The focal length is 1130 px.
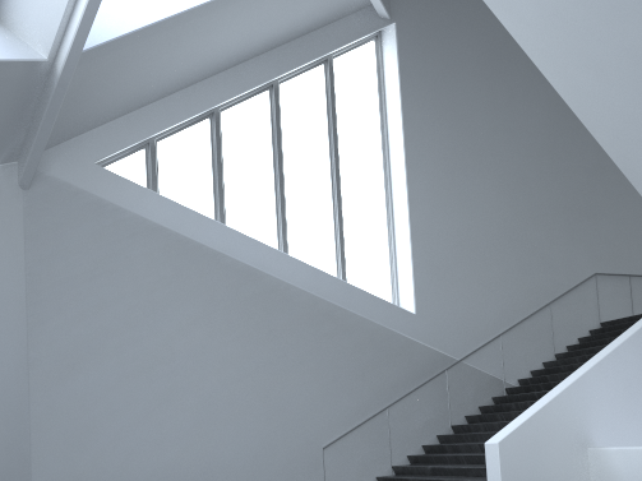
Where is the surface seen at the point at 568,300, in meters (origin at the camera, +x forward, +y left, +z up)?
(24.19, -5.36, -1.29)

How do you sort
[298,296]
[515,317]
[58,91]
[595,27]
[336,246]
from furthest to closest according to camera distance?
[515,317]
[336,246]
[298,296]
[58,91]
[595,27]

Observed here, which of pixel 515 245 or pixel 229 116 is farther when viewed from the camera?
pixel 515 245

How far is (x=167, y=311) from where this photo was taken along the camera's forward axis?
18904 millimetres

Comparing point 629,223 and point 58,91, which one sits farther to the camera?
point 629,223

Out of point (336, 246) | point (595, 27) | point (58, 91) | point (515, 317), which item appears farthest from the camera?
point (515, 317)

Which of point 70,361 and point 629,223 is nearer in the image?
point 70,361

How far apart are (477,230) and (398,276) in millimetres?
2070

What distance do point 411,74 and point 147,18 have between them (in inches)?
268

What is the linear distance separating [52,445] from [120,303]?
8.26 feet

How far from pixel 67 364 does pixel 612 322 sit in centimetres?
1208

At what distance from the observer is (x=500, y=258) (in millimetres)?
23294

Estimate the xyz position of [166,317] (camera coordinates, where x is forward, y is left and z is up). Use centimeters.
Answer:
(1887, 254, -127)

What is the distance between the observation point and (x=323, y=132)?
870 inches

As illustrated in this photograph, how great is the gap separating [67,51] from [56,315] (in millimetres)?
4212

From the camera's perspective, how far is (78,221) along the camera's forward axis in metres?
18.3

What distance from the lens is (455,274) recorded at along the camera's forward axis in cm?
2252

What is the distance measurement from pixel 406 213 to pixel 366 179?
107 centimetres

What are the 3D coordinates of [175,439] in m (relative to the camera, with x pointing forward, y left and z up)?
(18.57, 2.37, -3.26)

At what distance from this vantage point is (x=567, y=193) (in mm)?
24734

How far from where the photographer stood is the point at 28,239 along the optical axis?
17.8 m

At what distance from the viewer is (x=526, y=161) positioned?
953 inches

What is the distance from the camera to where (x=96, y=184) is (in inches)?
733
